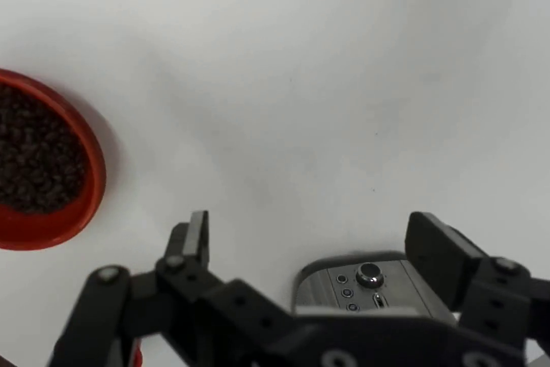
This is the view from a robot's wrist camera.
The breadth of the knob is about 0.027m.
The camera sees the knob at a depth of 0.394m.
